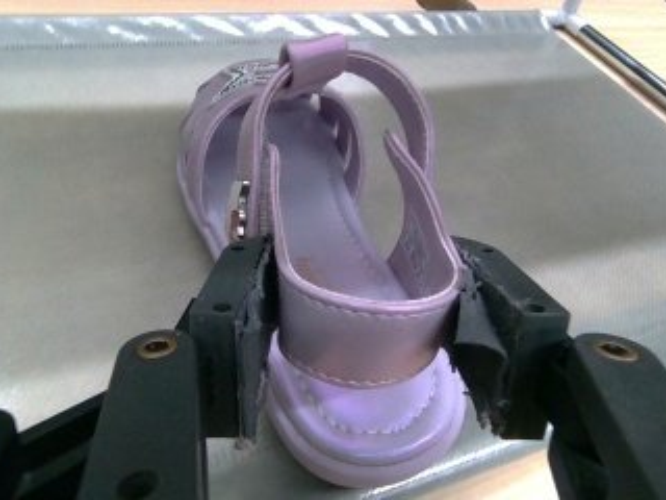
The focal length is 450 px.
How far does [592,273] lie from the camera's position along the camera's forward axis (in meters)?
0.19

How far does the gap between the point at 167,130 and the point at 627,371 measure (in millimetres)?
197

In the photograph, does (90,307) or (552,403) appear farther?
(90,307)

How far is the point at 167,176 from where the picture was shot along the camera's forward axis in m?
0.19

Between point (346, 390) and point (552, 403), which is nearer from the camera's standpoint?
point (552, 403)

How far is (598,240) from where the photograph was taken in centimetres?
20.5

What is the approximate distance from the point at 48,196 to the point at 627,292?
23.4 centimetres

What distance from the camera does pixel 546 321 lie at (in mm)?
72

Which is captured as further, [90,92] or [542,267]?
[90,92]

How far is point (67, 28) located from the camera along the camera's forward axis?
23.5cm

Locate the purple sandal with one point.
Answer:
[336,259]

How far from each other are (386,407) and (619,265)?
150 millimetres

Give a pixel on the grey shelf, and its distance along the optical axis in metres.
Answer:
(34, 209), 0.166 metres

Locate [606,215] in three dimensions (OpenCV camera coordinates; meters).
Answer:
(0.129, -0.016, 0.217)

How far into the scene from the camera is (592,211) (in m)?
0.22

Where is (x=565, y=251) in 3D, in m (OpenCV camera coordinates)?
(0.100, 0.000, 0.197)

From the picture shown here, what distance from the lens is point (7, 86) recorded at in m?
0.21

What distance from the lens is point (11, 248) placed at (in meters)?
0.15

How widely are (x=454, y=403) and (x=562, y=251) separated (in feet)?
0.40
